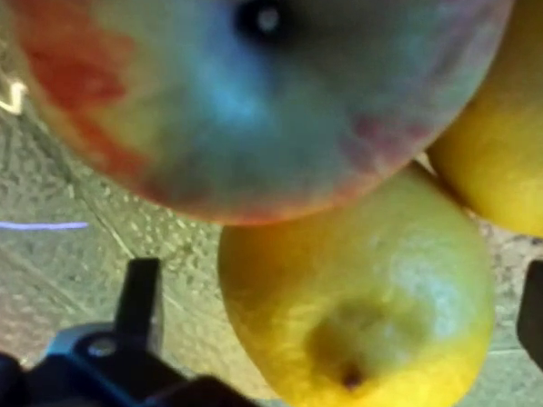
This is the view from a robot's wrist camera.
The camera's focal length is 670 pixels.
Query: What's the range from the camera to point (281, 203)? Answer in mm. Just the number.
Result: 111
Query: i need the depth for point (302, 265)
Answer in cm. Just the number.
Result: 13.3
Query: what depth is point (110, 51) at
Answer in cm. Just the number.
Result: 9.1
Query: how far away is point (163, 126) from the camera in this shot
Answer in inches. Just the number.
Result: 3.9
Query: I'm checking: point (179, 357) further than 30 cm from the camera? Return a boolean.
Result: false
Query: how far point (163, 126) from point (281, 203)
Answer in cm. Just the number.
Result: 2.5
